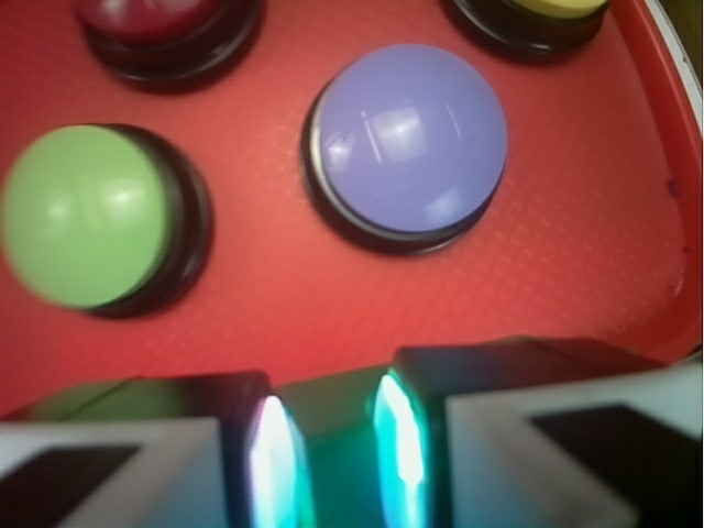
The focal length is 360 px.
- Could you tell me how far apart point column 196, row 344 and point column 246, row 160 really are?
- 8.8 cm.
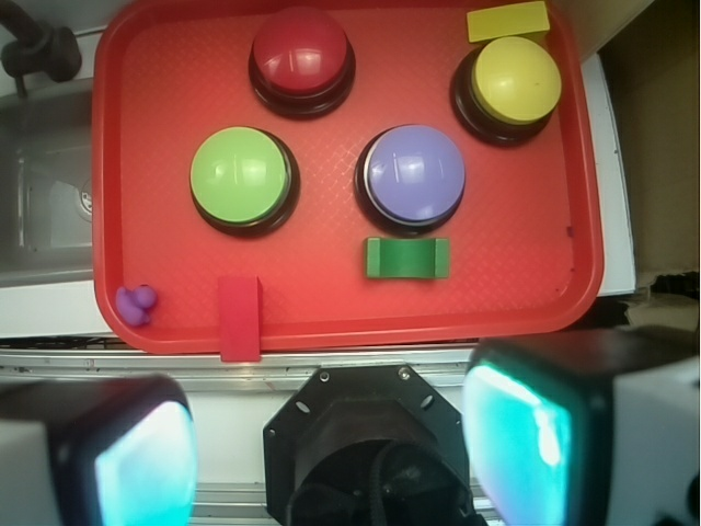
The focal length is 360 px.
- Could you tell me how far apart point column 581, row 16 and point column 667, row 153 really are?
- 13.9 cm.
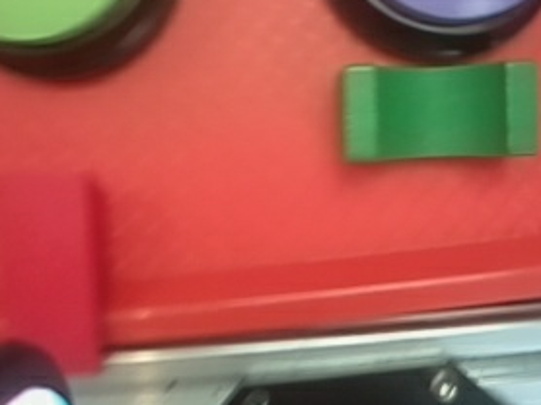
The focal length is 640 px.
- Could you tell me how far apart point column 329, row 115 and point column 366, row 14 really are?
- 3.7 cm.
